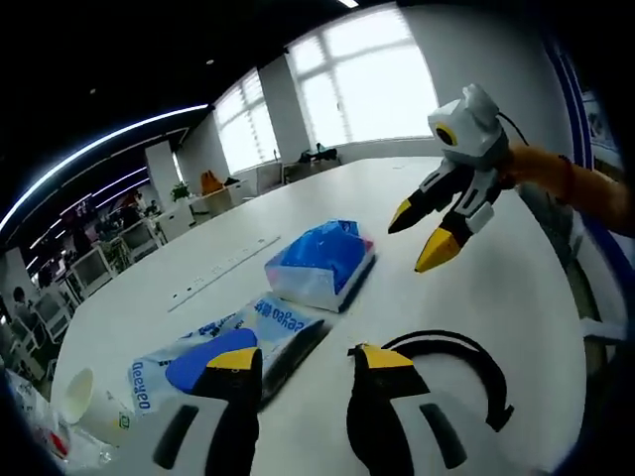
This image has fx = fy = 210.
Looking at this photo, what's the depth of the point at (290, 200)?
Answer: 79.6 cm
Quick check: how far is the point at (290, 200) from the point at (363, 123)?
Answer: 201.2 cm
Looking from the camera, how much further away is the point at (442, 207) than the point at (283, 347)?
Answer: 5.6 cm
Determine whether the point at (454, 216) is positioned at a distance of less than 7.4 cm from the camera. Reply YES or NO.
Answer: NO
Depth of the point at (363, 123) from the viewer?
Answer: 213.2 cm
For the log: distance between the point at (454, 216) and the point at (301, 105)?
Answer: 305.0 cm
